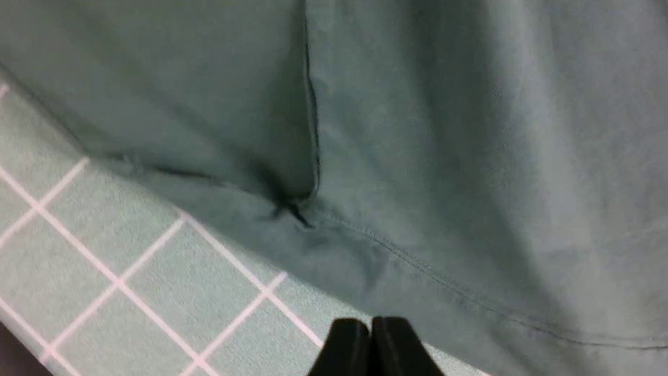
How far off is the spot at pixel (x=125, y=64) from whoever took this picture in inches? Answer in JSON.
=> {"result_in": 11.0}
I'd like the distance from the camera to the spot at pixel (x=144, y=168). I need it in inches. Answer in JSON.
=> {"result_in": 10.9}
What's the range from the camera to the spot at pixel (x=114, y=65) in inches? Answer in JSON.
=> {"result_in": 11.0}
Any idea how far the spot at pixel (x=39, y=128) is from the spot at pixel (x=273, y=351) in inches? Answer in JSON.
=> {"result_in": 5.4}
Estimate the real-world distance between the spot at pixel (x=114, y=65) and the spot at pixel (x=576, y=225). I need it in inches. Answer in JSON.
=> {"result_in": 8.1}
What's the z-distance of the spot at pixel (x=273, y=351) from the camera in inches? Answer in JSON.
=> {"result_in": 10.8}
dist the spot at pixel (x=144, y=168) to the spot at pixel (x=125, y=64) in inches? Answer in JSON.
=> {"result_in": 1.8}
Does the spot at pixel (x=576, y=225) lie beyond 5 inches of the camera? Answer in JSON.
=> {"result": true}
